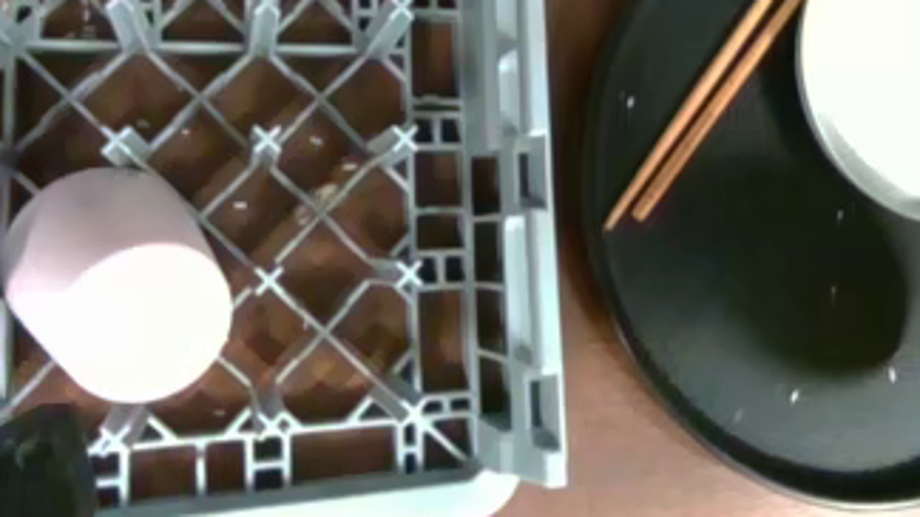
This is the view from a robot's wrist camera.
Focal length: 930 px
Question: A card covers exactly one half of the image, left or right. Which half must it be if the cup is hidden?
(A) left
(B) right
Answer: A

Question: Was the camera aimed too far left to have the cup centred?
(A) yes
(B) no
Answer: B

